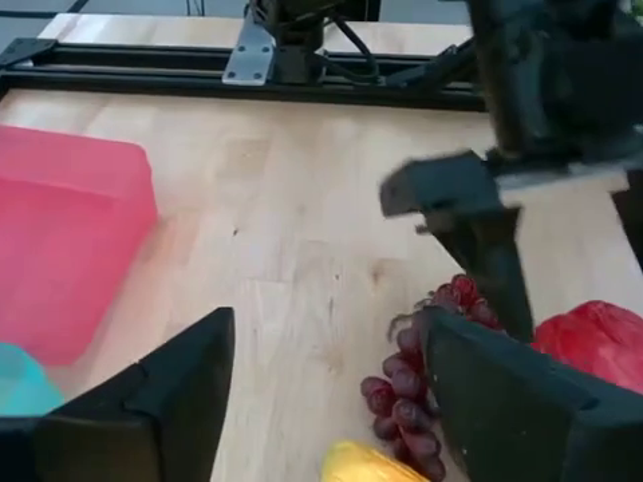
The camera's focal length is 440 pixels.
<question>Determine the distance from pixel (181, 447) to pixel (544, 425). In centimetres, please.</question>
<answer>5.5</answer>
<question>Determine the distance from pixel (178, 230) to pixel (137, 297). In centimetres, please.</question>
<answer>7.2</answer>
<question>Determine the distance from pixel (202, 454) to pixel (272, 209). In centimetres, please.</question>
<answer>33.0</answer>
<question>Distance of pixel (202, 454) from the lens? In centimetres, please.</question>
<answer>7.8</answer>
